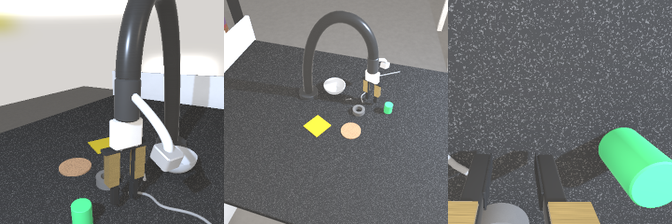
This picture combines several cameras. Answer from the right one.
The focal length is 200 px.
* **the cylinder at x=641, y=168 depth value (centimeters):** 14.0
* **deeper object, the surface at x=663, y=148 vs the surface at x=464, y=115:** surface at x=663, y=148
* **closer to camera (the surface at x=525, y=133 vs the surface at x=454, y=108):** surface at x=454, y=108
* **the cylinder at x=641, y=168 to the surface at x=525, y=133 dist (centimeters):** 7.9
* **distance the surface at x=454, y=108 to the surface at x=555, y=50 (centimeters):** 8.4
